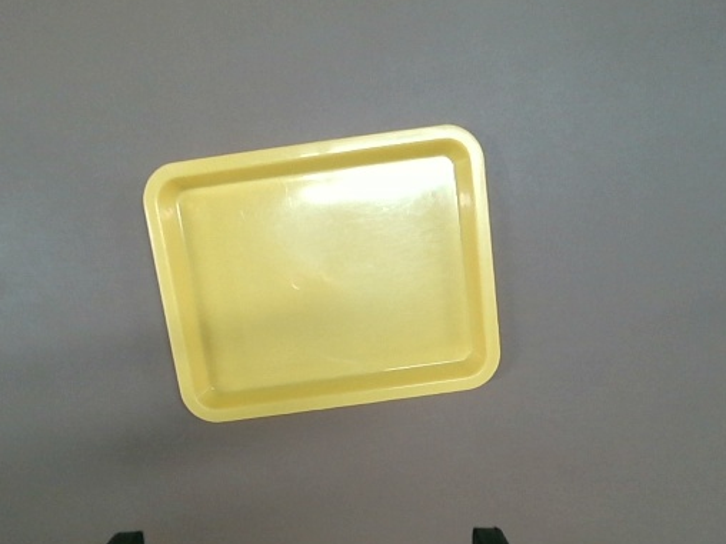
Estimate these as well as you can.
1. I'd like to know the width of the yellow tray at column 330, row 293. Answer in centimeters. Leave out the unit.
33.4
